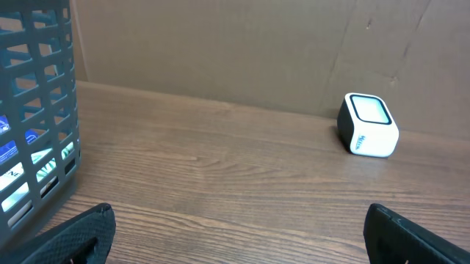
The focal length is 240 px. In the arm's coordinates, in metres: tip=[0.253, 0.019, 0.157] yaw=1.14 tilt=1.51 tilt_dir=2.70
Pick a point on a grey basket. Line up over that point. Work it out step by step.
Grey basket: at (38, 88)
Going straight down, the gripper lands: below the picture
Gap right in the picture: about -0.169 m
Gap up in the picture: about 0.128 m
Picture right, in the arm's axes = (cos(yaw), sin(yaw)) = (cos(1.14), sin(1.14)) = (0.418, 0.909)
Picture up, in the arm's axes = (-sin(yaw), cos(yaw)) = (-0.909, 0.418)
Move = gap right * picture right + gap up * picture up = -0.169 * (0.418, 0.909) + 0.128 * (-0.909, 0.418) = (-0.187, -0.100) m
Goal = tip + move = (0.253, 0.019) + (-0.187, -0.100) = (0.066, -0.081) m
Length of the move = sqrt((-0.187)^2 + (-0.100)^2) = 0.212 m
Lined up already (within 0.02 m)? 0.212 >= 0.02, so no
